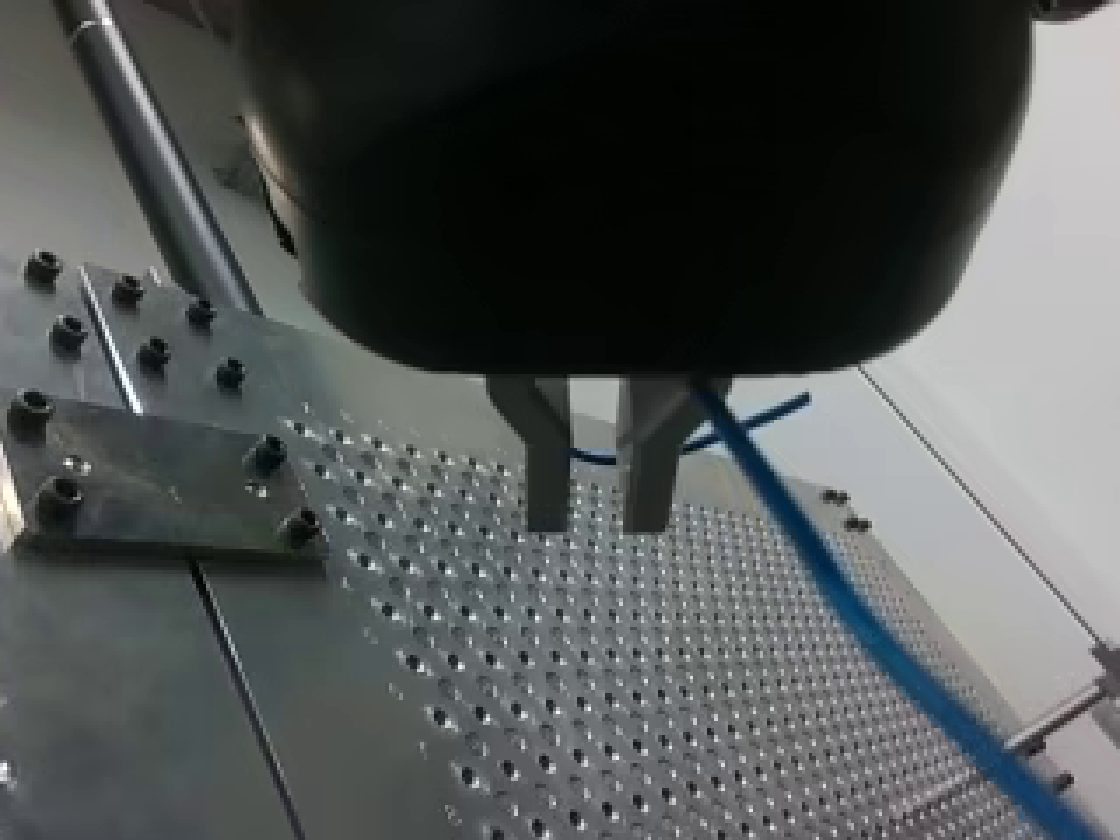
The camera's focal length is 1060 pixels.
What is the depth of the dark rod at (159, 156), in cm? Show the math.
Real size ≈ 2.7 cm
Edges: (128, 172), (178, 147)
Apparent size = sqrt((178 - 128)^2 + (172 - 147)^2) = 56 px
Distance = focal length * real size / apparent size = 1060 * 2.7 / 56 = 51.1 cm
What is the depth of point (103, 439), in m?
0.296
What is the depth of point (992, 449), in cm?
125.5
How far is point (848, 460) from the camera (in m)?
1.355
